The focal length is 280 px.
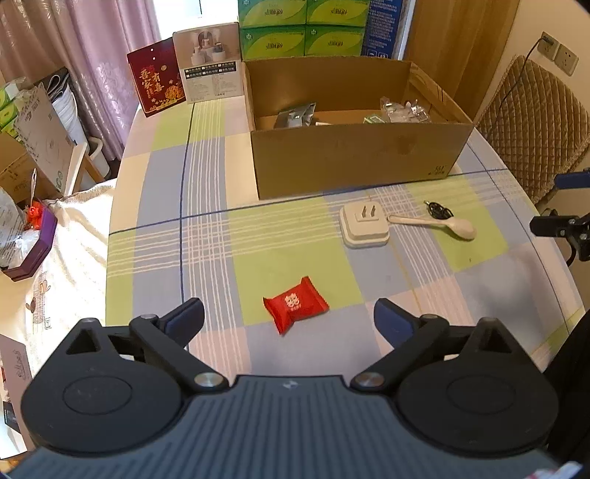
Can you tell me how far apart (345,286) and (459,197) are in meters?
0.27

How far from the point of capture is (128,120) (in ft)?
4.20

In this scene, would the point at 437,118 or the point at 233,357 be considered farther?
the point at 437,118

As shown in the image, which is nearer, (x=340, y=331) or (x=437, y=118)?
(x=340, y=331)

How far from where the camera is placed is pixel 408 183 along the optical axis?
42.2 cm

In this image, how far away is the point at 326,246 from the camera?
1.177 ft

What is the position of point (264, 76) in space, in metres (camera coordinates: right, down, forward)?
(-0.047, -0.270, 0.417)

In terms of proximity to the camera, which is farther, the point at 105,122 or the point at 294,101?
the point at 105,122

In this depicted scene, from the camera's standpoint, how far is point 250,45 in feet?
1.45

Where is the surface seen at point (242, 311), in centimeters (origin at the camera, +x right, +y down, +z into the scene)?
(-5.8, 9.1, 31.0)

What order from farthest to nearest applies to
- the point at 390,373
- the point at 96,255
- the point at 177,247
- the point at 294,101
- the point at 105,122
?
the point at 105,122
the point at 96,255
the point at 294,101
the point at 177,247
the point at 390,373

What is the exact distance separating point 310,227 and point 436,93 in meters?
0.32

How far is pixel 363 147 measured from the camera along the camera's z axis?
33.3 centimetres

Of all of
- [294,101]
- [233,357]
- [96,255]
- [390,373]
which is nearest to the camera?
[390,373]

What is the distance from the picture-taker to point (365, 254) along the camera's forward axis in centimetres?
35.3

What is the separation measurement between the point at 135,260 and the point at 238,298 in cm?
15.9

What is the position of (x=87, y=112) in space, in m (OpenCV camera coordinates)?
(-1.113, -0.665, 1.086)

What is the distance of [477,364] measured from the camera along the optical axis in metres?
0.06

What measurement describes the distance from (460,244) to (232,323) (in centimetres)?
33.8

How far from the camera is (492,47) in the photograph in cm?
61.6

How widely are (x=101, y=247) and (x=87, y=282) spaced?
0.357ft

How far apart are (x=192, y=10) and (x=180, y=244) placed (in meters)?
1.41

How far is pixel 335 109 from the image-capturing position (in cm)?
50.8
